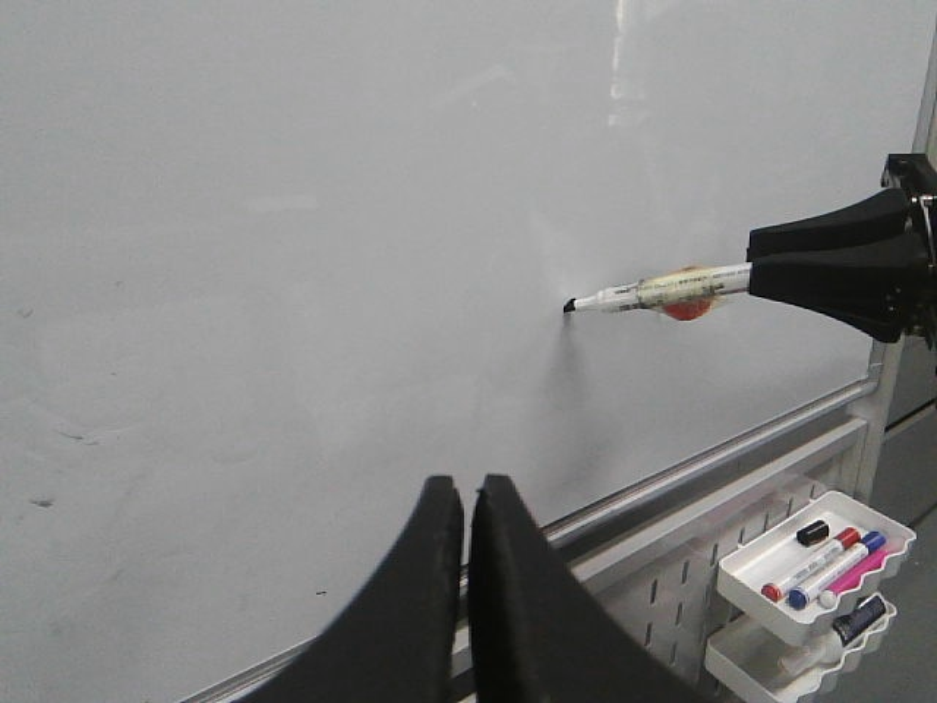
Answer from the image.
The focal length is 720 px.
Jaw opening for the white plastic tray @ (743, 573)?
103 mm or so.
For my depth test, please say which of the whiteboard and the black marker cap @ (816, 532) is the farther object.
The black marker cap, by depth.
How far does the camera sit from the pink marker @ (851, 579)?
637 mm or so.
